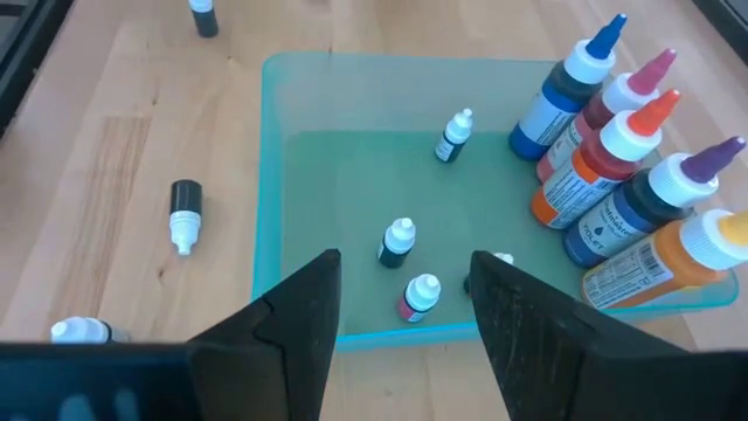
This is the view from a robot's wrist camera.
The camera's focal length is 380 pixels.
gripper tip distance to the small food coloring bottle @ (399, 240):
11 cm
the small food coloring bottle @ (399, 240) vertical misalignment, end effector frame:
down 4 cm
